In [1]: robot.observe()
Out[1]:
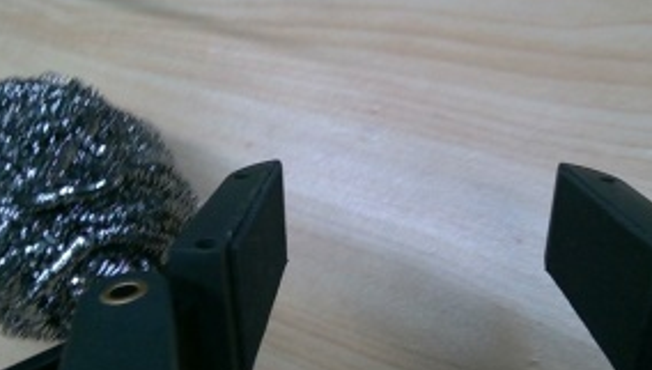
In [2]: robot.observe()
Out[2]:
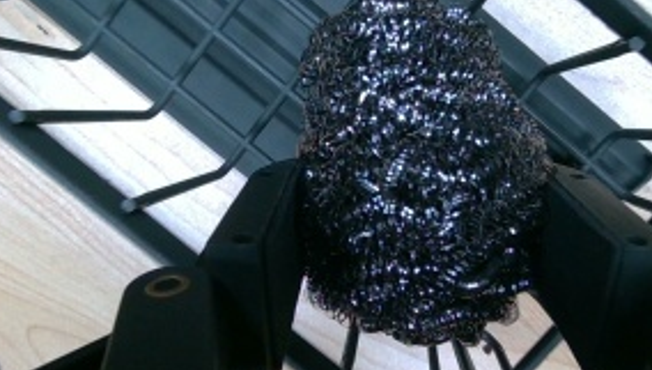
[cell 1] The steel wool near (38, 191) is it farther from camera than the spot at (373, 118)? no
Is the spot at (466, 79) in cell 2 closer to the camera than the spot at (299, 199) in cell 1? yes
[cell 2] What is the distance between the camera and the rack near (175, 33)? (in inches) ~6.8 inches
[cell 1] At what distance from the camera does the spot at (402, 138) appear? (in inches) ~6.0 inches
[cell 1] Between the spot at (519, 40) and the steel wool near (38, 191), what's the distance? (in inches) ~5.7 inches
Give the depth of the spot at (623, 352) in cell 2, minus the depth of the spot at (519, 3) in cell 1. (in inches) -3.9 inches
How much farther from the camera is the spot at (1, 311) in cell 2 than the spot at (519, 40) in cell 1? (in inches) 2.4 inches
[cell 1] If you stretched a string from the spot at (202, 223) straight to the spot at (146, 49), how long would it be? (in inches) ~5.2 inches
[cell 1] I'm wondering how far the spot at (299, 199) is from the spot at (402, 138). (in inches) ~1.4 inches
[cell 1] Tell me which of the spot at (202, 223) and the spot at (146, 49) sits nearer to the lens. the spot at (202, 223)
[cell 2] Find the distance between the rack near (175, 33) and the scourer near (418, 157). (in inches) ~5.0 inches
